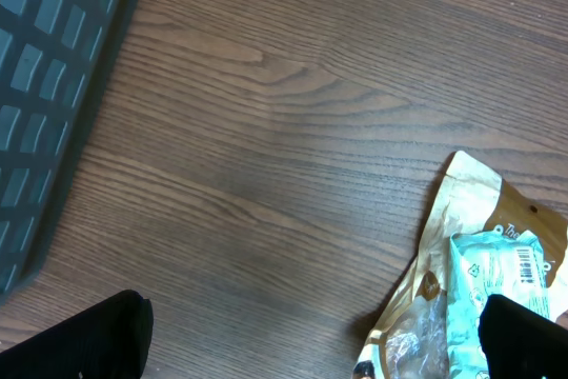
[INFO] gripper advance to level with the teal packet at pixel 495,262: 4.8 in
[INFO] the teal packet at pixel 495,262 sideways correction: right by 5.2 in
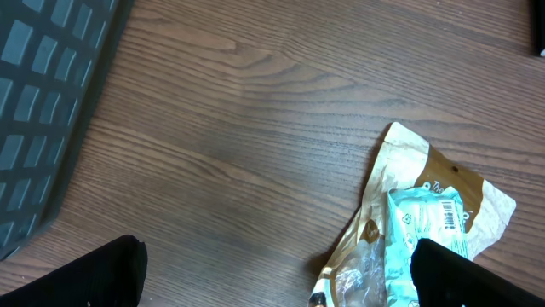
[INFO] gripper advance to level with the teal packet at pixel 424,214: 4.7 in
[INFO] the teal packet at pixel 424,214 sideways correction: right by 5.1 in
